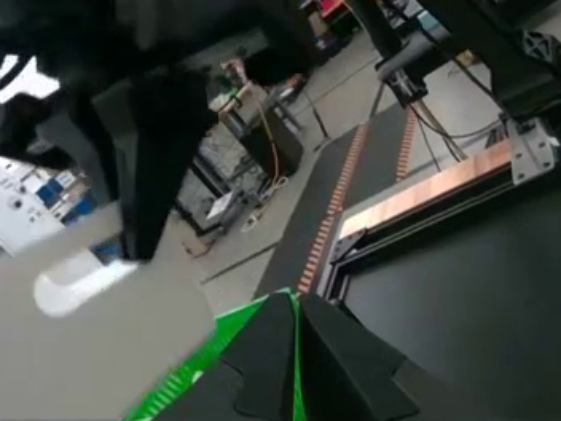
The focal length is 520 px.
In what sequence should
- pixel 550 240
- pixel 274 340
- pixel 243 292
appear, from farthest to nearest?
pixel 243 292 > pixel 550 240 > pixel 274 340

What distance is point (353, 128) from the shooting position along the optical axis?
3.95 meters

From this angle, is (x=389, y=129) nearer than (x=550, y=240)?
No

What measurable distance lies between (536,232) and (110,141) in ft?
1.66

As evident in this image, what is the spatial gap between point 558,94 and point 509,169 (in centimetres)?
16.1

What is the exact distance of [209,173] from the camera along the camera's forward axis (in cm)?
446.8

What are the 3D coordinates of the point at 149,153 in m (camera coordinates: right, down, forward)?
(-0.061, -0.026, 0.235)

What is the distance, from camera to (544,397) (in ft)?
1.40

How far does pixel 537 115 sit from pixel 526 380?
1.077 feet

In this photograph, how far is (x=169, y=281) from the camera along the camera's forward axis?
24.6 centimetres

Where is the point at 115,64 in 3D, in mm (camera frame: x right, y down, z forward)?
(-79, -69, 243)

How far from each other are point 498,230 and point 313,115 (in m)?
3.90

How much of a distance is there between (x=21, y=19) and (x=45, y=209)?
14.711 feet

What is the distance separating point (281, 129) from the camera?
425.1cm

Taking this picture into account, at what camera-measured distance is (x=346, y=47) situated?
4839 millimetres

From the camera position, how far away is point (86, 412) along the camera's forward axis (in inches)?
7.77

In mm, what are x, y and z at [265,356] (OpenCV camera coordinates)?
(-2, 21, 74)

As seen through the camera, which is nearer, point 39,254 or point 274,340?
point 274,340

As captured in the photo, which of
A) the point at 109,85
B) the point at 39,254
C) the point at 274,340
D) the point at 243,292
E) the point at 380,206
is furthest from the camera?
the point at 243,292

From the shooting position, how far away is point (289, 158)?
13.980 feet

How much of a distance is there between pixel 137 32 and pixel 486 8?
0.41 m

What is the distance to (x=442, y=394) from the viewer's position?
65 mm

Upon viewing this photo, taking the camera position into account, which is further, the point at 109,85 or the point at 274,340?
the point at 109,85
